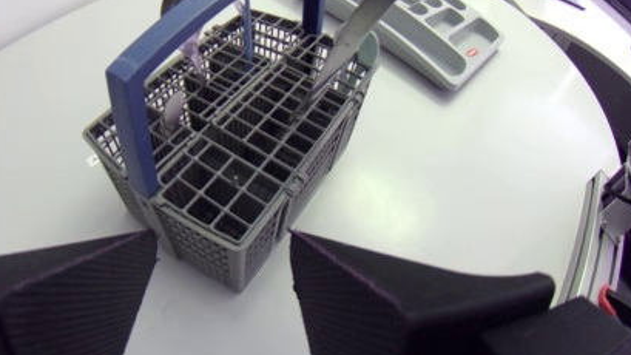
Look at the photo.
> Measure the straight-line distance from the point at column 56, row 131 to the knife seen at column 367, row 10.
15.1 inches
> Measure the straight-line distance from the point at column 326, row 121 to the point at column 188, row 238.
5.1 inches
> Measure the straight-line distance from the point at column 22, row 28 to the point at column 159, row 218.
22.1 inches
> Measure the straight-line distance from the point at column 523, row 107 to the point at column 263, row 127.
19.5 inches
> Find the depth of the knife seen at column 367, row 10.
7.1 inches
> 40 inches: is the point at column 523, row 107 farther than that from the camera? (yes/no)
no
